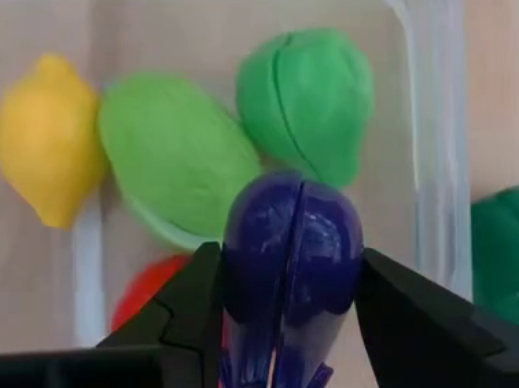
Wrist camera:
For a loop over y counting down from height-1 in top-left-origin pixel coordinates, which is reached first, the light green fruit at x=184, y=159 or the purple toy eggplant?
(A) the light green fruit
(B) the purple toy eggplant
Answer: (B)
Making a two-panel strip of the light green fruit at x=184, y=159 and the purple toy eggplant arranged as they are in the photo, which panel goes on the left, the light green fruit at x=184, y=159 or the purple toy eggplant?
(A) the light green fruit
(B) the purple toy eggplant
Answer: (A)
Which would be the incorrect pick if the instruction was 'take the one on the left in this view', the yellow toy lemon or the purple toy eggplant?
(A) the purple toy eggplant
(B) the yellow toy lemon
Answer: (A)
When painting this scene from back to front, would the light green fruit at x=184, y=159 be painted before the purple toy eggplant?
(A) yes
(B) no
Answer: (A)
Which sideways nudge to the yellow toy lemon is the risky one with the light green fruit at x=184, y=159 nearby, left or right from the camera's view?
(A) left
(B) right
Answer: (B)
